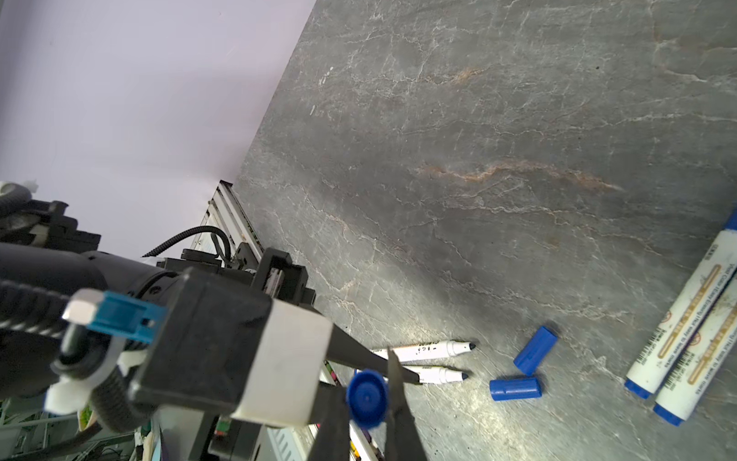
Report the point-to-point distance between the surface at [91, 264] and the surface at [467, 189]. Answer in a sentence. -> It comes to 280 mm.
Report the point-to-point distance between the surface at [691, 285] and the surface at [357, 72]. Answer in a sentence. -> It comes to 421 mm.
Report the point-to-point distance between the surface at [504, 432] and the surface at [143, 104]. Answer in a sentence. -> It comes to 707 mm.
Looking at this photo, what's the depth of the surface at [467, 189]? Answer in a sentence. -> The depth is 300 mm.
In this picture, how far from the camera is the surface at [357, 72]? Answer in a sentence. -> Its depth is about 453 mm.
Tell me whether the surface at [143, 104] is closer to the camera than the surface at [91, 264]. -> no
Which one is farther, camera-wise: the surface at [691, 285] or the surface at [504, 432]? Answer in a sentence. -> That would be the surface at [504, 432].
